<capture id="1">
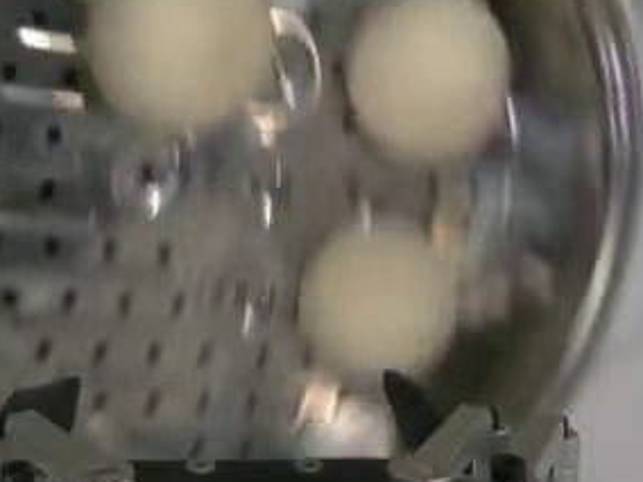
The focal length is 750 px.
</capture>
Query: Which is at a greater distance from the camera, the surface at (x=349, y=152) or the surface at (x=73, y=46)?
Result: surface at (x=349, y=152)
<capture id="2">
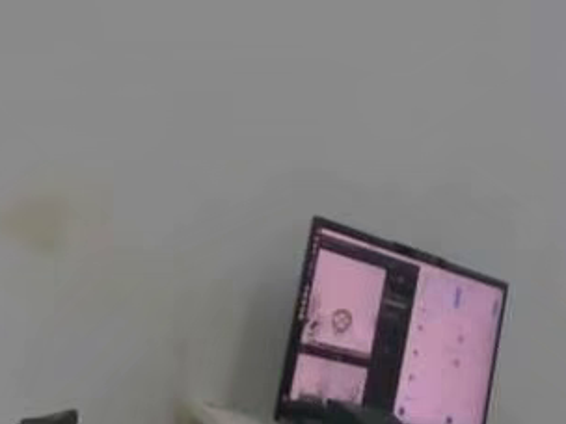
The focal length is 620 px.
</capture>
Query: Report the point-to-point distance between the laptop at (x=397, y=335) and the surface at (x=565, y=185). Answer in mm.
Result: 436
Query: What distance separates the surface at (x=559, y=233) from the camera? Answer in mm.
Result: 1052
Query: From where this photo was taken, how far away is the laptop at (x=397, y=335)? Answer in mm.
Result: 802
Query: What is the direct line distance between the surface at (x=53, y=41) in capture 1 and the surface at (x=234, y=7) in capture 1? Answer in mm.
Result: 74
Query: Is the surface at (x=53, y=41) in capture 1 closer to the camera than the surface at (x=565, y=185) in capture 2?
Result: yes
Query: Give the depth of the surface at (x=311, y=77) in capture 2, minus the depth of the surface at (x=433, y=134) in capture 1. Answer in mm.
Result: 507
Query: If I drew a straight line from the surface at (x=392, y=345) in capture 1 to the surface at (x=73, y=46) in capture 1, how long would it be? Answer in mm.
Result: 182
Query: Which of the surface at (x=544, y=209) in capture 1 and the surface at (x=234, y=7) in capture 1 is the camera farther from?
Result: surface at (x=544, y=209) in capture 1
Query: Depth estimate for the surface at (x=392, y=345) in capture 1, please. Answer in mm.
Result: 332
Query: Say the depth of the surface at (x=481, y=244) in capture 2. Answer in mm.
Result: 974
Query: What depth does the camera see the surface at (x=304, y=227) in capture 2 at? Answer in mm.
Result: 828
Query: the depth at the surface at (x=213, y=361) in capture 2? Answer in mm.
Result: 754
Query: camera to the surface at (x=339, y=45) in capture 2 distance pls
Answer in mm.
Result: 857
